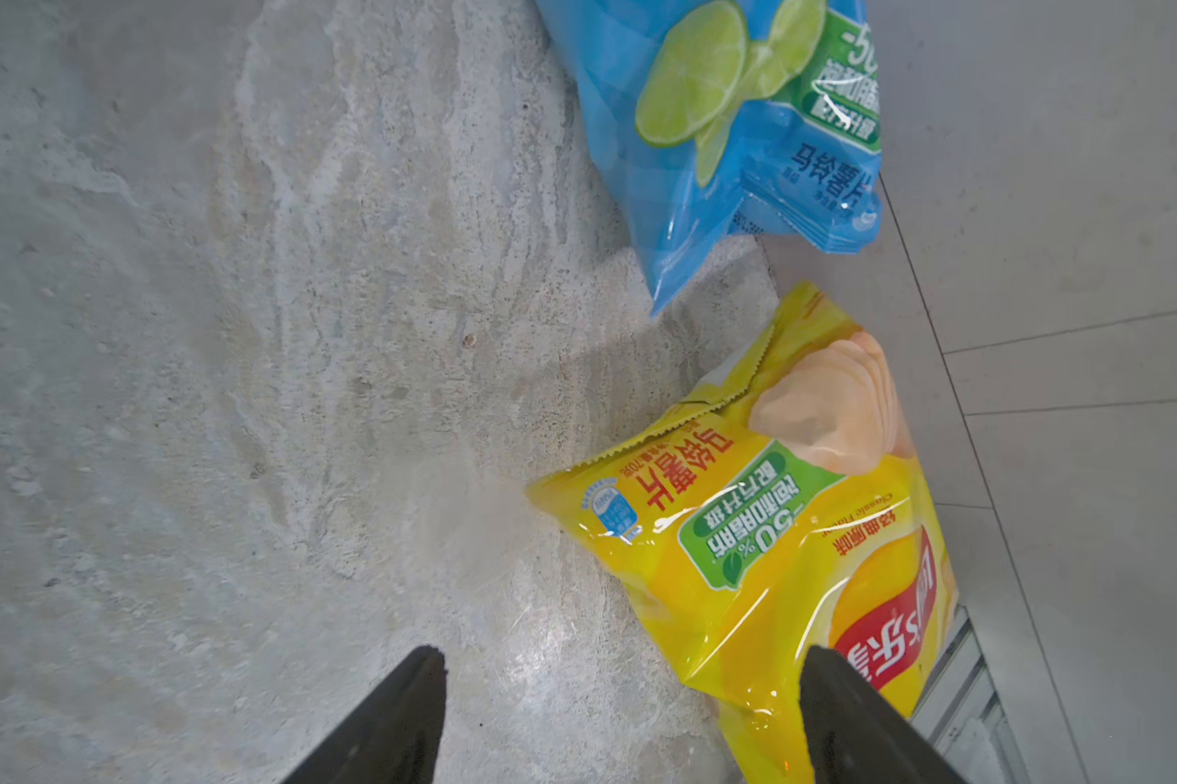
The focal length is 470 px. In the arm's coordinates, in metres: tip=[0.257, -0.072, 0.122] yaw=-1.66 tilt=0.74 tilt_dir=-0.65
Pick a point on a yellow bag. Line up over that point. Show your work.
Yellow bag: at (757, 550)
Going straight down, the gripper lands at: (510, 563)
Offset right in the picture ≈ 0.071 m
Offset up in the picture ≈ 0.010 m
Picture right, in the arm's axes = (cos(yaw), sin(yaw)) = (cos(-1.66), sin(-1.66)) = (-0.089, -0.996)
Picture up, in the arm's axes = (-sin(yaw), cos(yaw)) = (0.996, -0.089)
Move = offset right × picture right + offset up × picture up = 0.071 × (-0.089, -0.996) + 0.010 × (0.996, -0.089) = (0.004, -0.072) m
Target = tip + move = (0.257, -0.072) + (0.004, -0.072) = (0.261, -0.144) m
Distance to move = √(0.004² + (-0.072)²) = 0.072 m
Lined up to begin with (within 0.02 m)? 0.072 ≥ 0.02, so no
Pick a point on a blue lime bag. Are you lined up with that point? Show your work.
Blue lime bag: at (713, 99)
Going straight down, the gripper lands at: (510, 563)
Offset right in the picture ≈ 0.044 m
Offset up in the picture ≈ 0.152 m
Picture right, in the arm's axes = (cos(yaw), sin(yaw)) = (cos(-1.66), sin(-1.66)) = (-0.089, -0.996)
Picture up, in the arm's axes = (-sin(yaw), cos(yaw)) = (0.996, -0.089)
Move = offset right × picture right + offset up × picture up = 0.044 × (-0.089, -0.996) + 0.152 × (0.996, -0.089) = (0.147, -0.057) m
Target = tip + move = (0.257, -0.072) + (0.147, -0.057) = (0.404, -0.129) m
Distance to move = √(0.147² + (-0.057)²) = 0.158 m
Lined up (within 0.02 m)? 0.158 ≥ 0.02, so no
